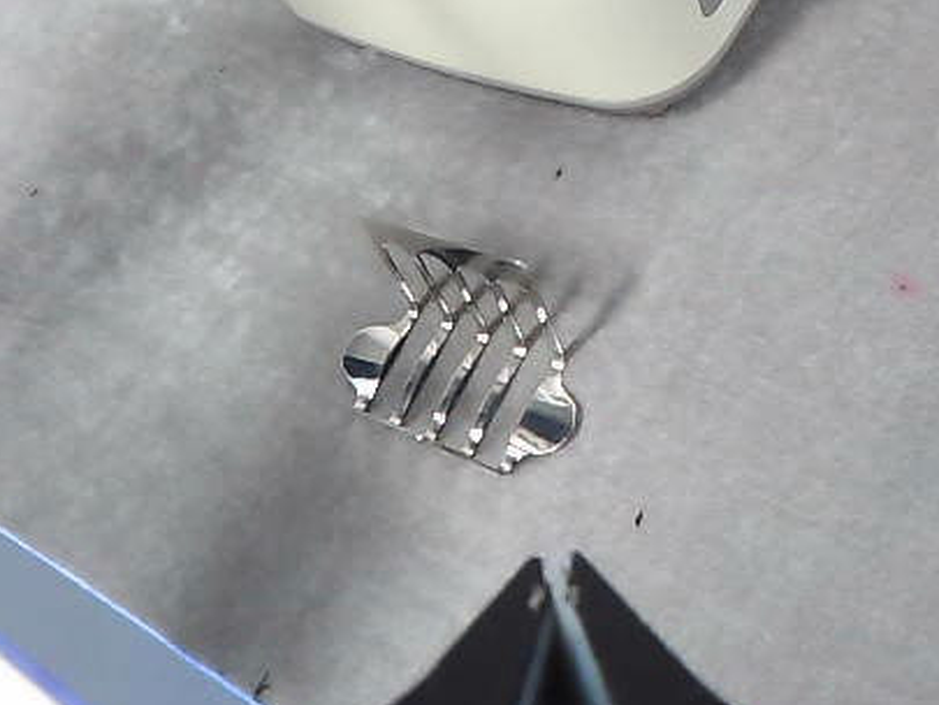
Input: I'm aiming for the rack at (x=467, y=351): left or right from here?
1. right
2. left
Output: 2.
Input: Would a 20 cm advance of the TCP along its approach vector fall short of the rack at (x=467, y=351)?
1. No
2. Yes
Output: 2.
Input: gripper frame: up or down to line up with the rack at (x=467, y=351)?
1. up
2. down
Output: 2.
